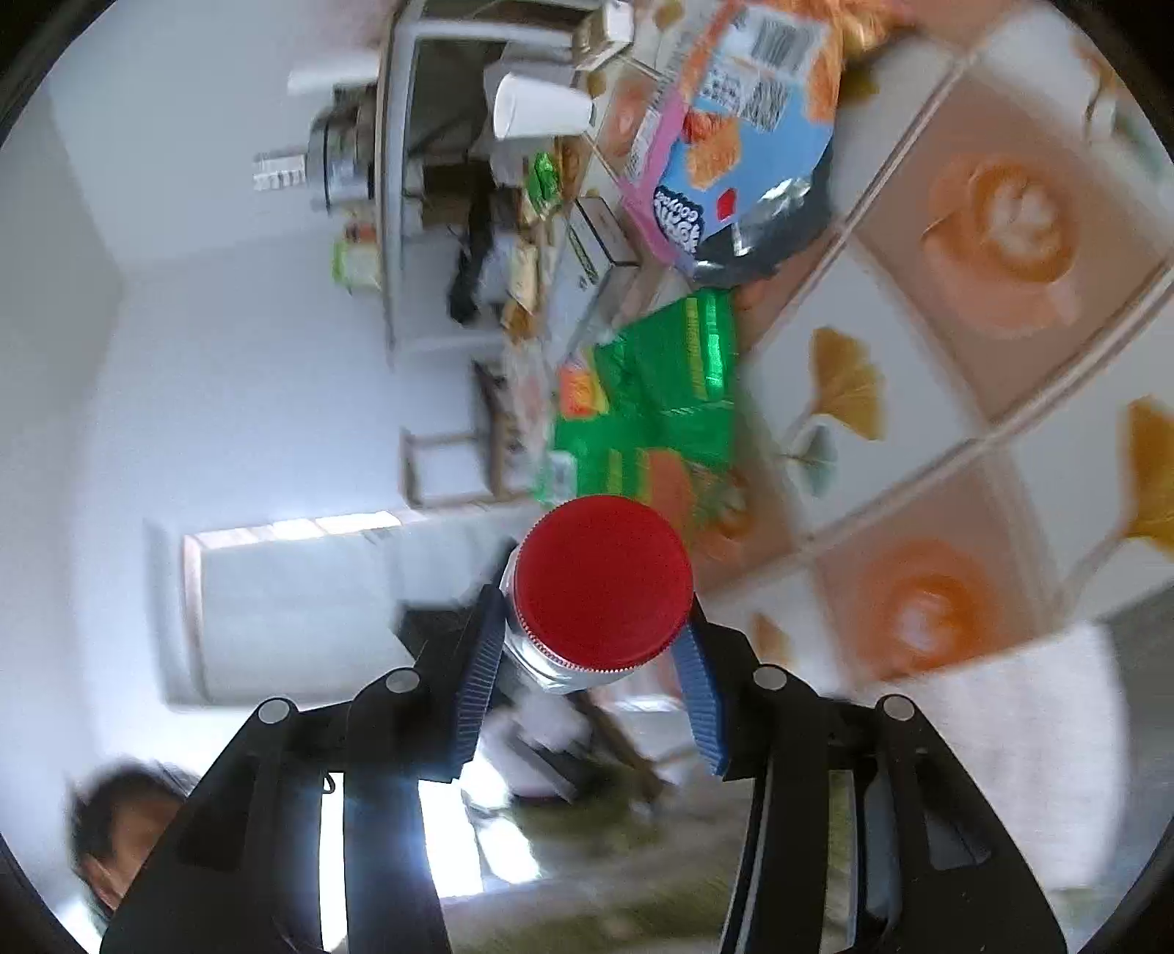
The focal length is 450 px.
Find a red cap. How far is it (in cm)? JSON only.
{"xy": [601, 574], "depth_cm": 9.2}
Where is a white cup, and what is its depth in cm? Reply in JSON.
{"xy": [527, 107], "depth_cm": 30.3}
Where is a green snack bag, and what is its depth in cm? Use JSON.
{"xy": [666, 369], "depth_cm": 25.0}
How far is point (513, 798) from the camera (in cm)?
32.8
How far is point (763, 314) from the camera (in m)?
0.19
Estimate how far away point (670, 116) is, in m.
0.15
